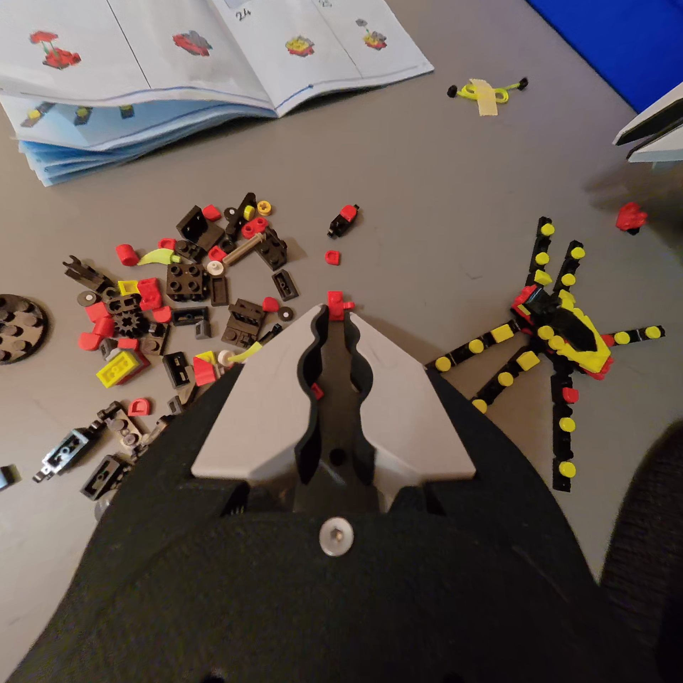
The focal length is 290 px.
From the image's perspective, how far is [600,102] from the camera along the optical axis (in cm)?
25.0

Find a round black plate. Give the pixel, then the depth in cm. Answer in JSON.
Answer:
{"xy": [17, 329], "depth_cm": 12.6}

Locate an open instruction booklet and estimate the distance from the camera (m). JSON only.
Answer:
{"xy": [184, 55], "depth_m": 0.154}

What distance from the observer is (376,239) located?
6.98 inches

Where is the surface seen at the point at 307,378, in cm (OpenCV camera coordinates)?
(-1.1, 1.2, 9.1)

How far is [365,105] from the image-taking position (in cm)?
20.0

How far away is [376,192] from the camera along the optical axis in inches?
7.29

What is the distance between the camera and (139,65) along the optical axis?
0.145 meters

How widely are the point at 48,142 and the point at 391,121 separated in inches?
7.67

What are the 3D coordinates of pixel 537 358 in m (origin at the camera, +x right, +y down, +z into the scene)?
(0.112, 0.009, 0.164)

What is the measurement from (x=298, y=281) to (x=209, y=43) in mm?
147

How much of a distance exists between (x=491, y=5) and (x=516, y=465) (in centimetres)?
38.4

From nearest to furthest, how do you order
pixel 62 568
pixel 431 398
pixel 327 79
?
1. pixel 431 398
2. pixel 62 568
3. pixel 327 79

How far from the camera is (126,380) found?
0.132m

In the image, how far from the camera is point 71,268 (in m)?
0.133

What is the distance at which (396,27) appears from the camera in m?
0.222

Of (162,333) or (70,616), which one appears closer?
(70,616)

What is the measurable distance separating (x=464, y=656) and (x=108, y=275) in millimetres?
185

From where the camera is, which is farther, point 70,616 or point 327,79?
point 327,79
